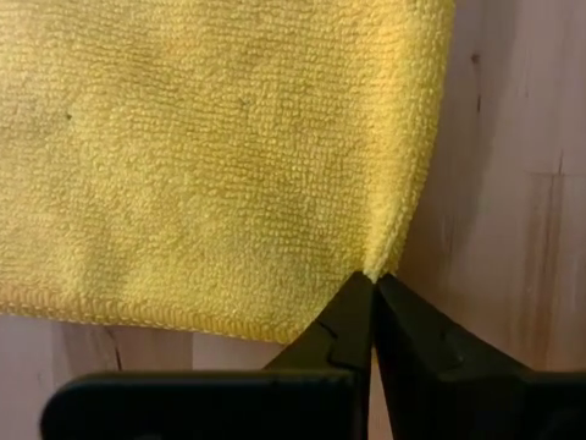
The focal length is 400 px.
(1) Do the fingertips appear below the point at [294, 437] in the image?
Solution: No
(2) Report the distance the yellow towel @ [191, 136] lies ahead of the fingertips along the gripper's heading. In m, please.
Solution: 0.006 metres
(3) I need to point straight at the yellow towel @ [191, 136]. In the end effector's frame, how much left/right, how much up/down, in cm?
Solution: Left 4.9 centimetres and up 4.2 centimetres
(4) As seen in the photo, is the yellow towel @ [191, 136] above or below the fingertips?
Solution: Above
